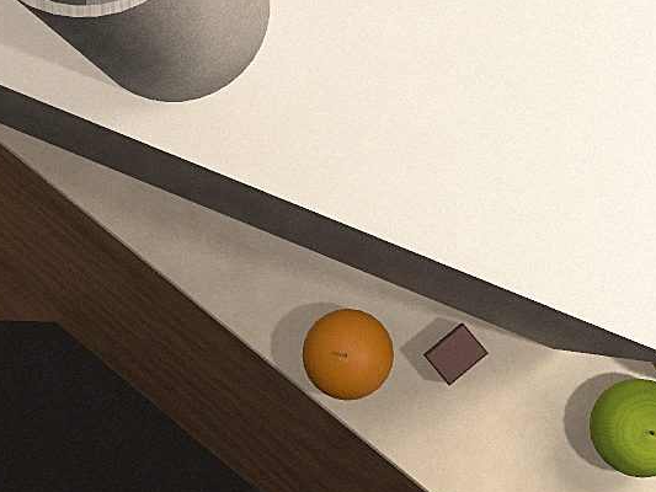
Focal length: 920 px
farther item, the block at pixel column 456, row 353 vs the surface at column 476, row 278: The block at pixel column 456, row 353.
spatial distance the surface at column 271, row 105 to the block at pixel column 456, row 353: 0.319m.
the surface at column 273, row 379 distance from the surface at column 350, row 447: 0.164m.
